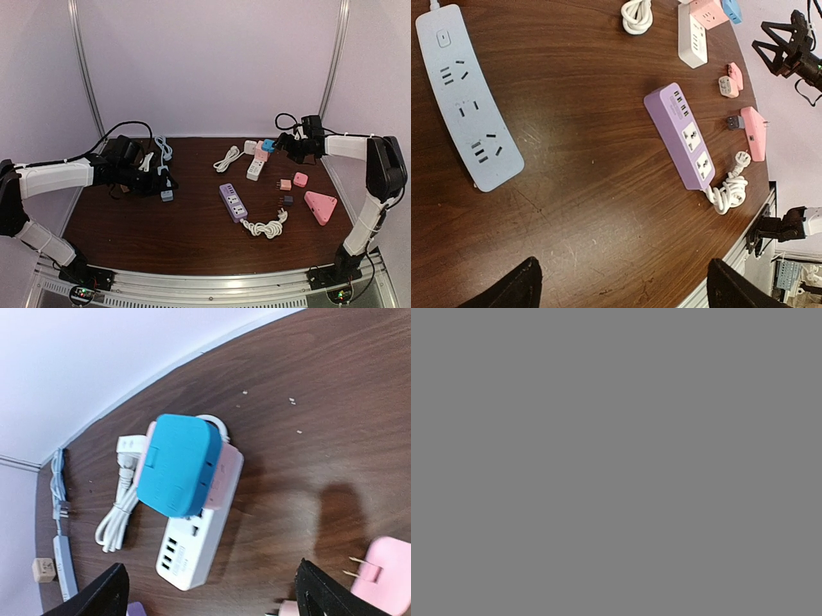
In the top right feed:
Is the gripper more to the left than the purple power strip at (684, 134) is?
Yes
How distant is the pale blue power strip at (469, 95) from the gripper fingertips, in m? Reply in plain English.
The straight-line distance between the gripper tips and the pale blue power strip at (469, 95) is 0.165 metres.
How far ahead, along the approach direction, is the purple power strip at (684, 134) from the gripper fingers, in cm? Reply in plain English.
The approach-axis offset between the TCP and the purple power strip at (684, 134) is 20.7 centimetres.
